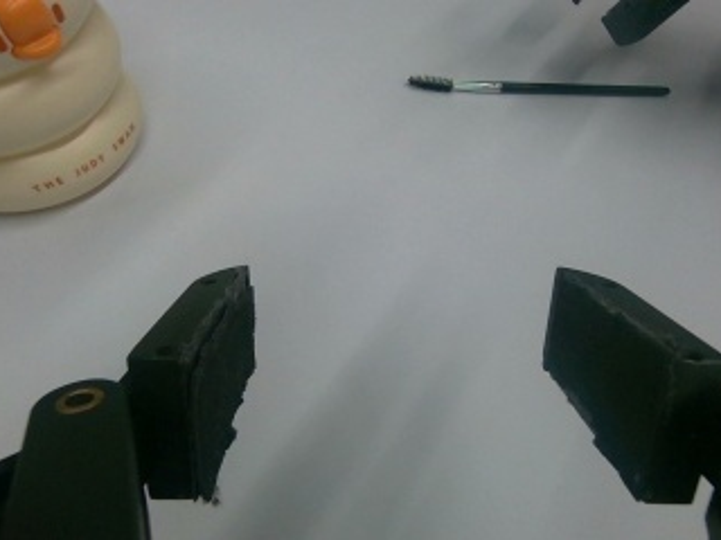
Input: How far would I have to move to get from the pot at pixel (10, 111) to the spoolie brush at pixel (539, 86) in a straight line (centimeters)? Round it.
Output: around 27 centimeters
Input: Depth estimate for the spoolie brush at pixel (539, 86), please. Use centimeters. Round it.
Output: around 30 centimeters
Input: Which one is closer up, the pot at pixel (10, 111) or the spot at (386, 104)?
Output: the pot at pixel (10, 111)
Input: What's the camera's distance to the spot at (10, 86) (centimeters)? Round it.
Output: around 17 centimeters
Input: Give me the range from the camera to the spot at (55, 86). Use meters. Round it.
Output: around 0.18 meters
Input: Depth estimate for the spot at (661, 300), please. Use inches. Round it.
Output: around 9 inches
